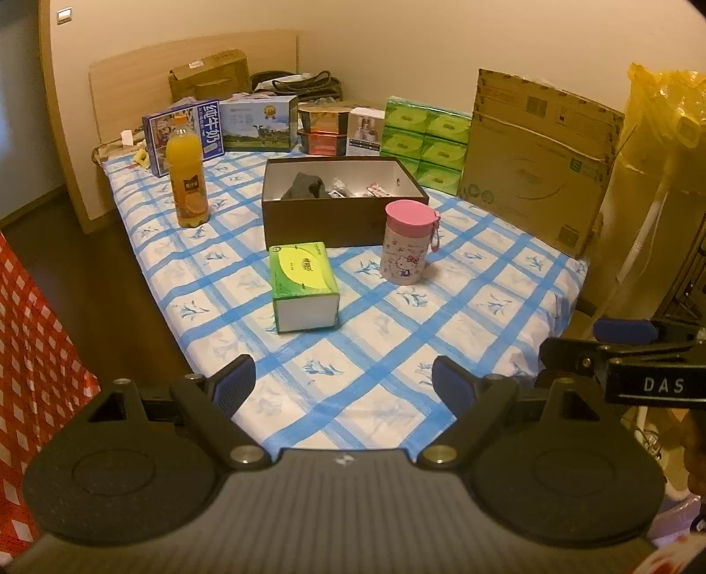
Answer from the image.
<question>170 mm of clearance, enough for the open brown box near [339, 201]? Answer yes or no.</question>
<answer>no</answer>
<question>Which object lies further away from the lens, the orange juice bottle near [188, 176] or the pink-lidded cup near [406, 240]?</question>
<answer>orange juice bottle</answer>
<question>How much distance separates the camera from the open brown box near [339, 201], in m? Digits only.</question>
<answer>0.627</answer>
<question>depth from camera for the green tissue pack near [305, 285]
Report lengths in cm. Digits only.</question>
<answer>48.6</answer>
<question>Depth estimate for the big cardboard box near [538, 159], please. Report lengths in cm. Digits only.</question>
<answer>68.2</answer>
